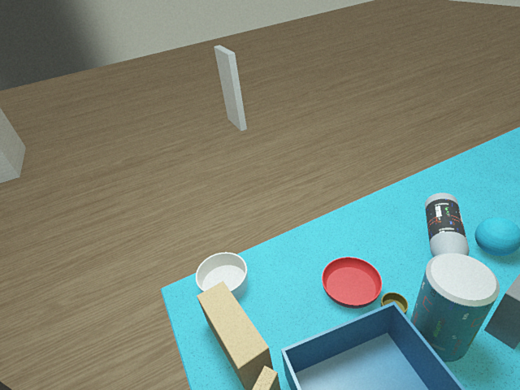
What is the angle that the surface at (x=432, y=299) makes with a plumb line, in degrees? 0°.
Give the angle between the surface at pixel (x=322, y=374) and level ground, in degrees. 0°.
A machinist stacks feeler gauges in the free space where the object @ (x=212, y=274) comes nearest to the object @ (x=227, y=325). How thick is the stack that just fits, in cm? 0.4cm.
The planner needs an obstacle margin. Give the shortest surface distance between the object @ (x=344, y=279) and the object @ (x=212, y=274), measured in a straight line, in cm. 10.9cm.
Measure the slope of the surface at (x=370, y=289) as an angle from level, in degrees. 0°.
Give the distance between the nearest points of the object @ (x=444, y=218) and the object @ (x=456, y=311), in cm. 4.6cm.
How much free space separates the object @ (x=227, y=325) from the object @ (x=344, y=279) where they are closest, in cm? 11.8cm.
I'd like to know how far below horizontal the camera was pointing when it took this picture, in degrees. 38°.
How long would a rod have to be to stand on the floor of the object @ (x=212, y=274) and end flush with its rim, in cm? 2.6cm.
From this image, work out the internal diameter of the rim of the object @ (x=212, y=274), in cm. 7.3cm.
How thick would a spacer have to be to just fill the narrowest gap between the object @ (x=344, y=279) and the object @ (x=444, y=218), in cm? 7.9cm.
